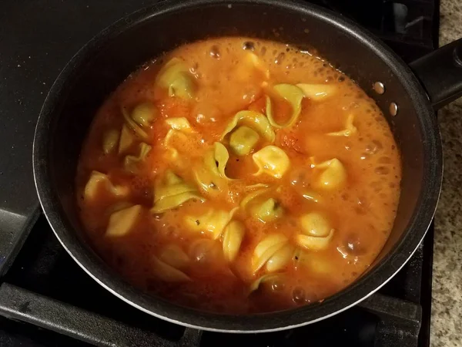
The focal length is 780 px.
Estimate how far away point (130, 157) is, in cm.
51.2
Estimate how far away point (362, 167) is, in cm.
51.6
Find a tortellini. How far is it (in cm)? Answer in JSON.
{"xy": [210, 221], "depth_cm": 49.0}
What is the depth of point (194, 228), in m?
0.491
